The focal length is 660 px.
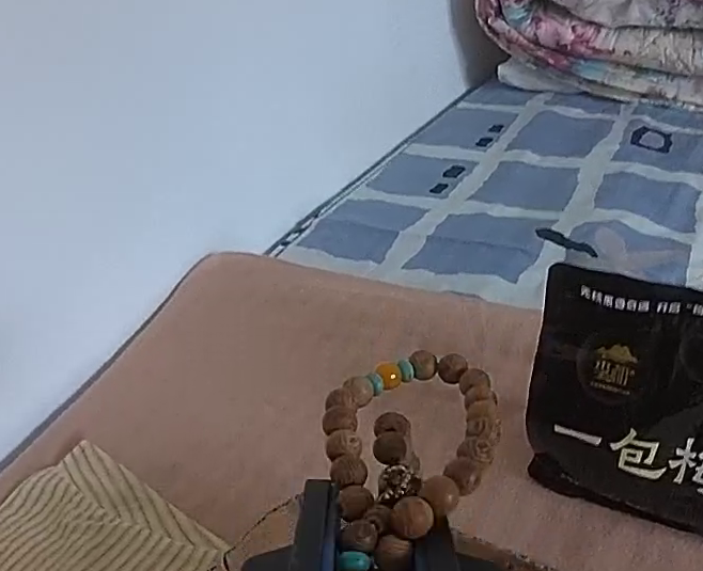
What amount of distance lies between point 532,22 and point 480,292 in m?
0.60

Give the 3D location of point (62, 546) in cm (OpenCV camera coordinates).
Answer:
(-20.5, 18.1, 40.6)

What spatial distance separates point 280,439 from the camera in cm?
47.3

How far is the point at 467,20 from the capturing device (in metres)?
1.09

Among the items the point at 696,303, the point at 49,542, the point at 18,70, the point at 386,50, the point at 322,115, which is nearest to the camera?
the point at 696,303

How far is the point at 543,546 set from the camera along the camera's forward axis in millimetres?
363

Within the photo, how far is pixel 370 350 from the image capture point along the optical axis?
1.769 ft

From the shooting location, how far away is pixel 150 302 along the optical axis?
62.9cm

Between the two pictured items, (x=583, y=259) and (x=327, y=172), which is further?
(x=327, y=172)

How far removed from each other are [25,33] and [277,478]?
0.40 m

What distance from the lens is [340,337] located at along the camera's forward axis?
56.0cm

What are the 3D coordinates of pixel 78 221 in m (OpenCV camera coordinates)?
(-0.238, -0.058, 0.539)

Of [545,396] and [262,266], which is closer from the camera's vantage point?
[545,396]

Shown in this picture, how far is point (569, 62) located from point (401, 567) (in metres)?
1.03

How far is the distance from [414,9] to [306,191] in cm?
35.9

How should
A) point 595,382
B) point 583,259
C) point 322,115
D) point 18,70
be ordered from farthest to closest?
point 322,115, point 583,259, point 18,70, point 595,382

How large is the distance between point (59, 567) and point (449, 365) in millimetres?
373

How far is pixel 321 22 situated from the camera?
0.76 metres

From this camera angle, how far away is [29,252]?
1.644 feet

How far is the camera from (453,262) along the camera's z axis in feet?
2.14

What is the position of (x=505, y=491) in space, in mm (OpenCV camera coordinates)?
(100, 133, 403)

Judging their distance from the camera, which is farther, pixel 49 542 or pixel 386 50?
pixel 386 50

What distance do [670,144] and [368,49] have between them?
0.44m
